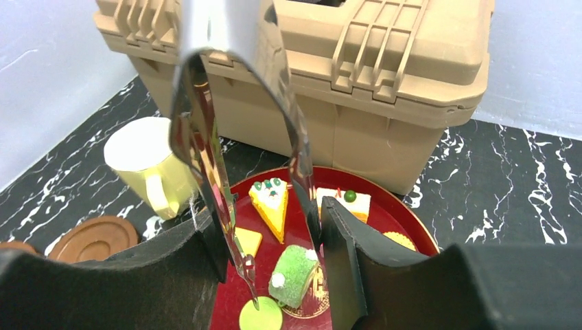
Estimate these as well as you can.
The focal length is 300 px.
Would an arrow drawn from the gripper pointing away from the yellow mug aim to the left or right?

right

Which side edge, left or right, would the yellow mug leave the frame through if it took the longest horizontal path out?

right

